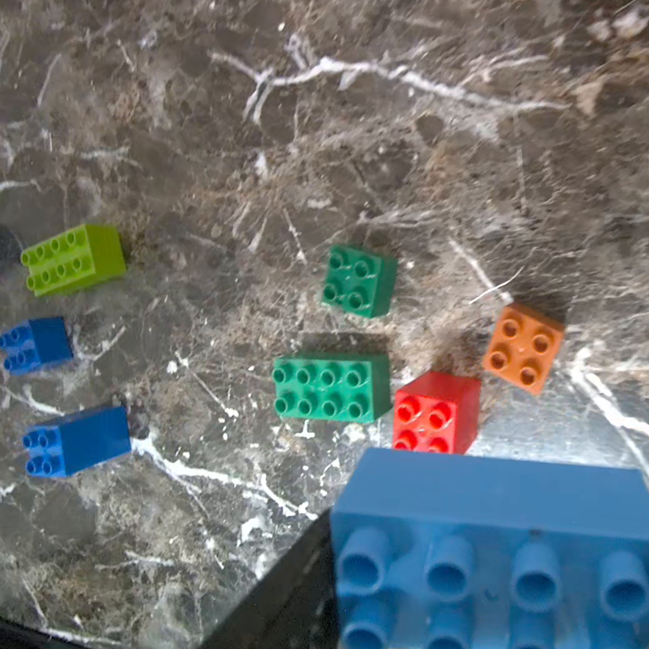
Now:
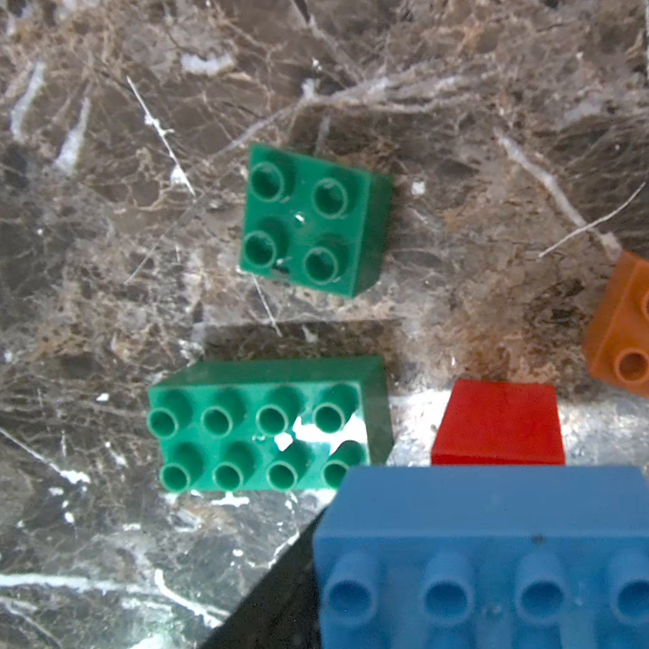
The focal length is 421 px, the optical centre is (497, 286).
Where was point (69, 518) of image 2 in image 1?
[225, 437]
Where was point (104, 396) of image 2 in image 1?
[252, 367]
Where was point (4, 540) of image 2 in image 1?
[192, 447]
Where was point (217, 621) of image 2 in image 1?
[290, 513]
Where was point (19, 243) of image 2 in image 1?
[226, 285]
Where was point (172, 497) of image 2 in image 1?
[276, 429]
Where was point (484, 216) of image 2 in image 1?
[442, 280]
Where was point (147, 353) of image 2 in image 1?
[274, 345]
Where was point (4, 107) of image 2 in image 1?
[231, 221]
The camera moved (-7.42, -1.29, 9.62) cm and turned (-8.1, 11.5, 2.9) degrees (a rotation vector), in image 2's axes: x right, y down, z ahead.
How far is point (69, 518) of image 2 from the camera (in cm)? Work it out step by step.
Same point in image 1: (225, 437)
Lens distortion: small, but non-square pixels can throw off triangulation
Depth ≈ 15.6 cm
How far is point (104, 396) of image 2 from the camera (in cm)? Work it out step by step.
Same point in image 1: (252, 367)
Lens distortion: small, but non-square pixels can throw off triangulation
Depth ≈ 14.5 cm
